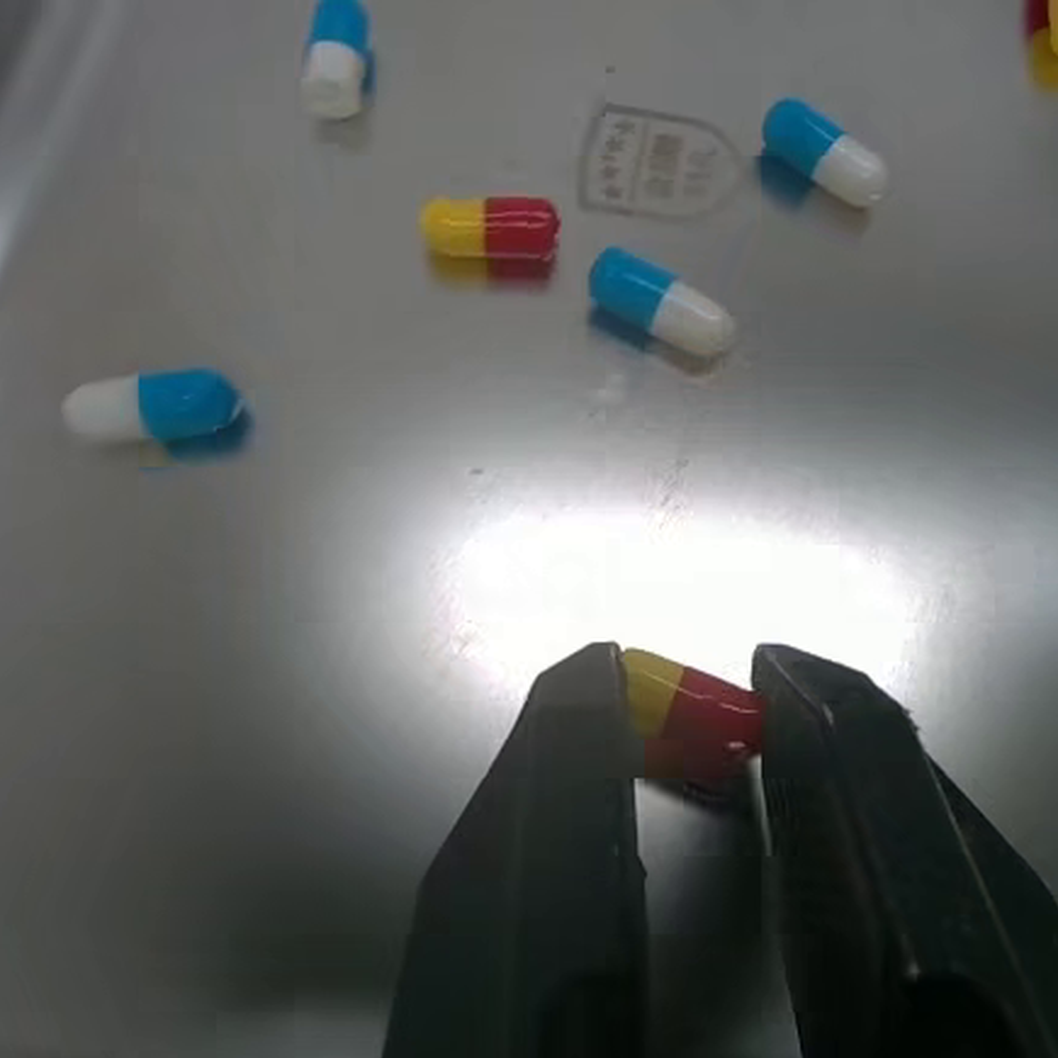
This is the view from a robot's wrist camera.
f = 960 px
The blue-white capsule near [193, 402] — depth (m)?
It's 0.111 m away.
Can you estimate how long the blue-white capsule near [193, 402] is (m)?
It's 0.020 m long.
